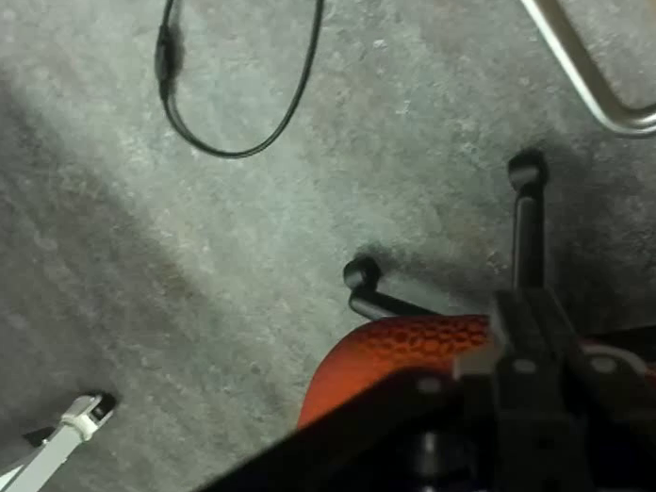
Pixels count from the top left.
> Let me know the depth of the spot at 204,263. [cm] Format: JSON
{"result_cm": 130.2}
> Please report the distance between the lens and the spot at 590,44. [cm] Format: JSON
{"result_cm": 87.6}
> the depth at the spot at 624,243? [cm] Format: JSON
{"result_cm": 100.3}
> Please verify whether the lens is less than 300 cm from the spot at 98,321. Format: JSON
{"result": true}
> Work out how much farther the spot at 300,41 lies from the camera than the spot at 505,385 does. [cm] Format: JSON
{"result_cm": 89.9}
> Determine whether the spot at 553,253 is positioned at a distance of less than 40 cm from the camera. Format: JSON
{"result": false}
